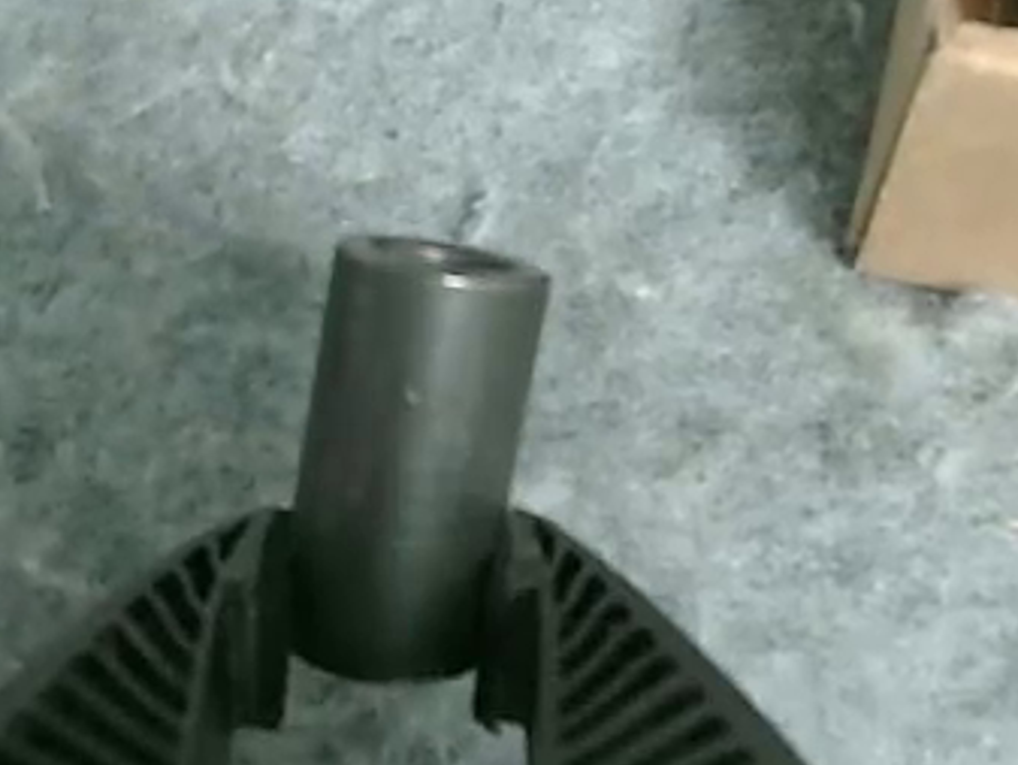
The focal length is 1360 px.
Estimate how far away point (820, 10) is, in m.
0.193
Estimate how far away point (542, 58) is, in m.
0.195
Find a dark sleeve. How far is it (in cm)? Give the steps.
Position in the image: (412, 382)
Endpoints: (304, 442), (509, 482)
Span in pixels = sqrt((509 - 304)**2 + (482 - 442)**2) = 209 px
Physical span ~ 1.9 cm
Distance = focal length * physical span / span in pixels = 1360 * 1.9 / 209 = 12.4 cm
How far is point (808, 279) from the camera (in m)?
0.176
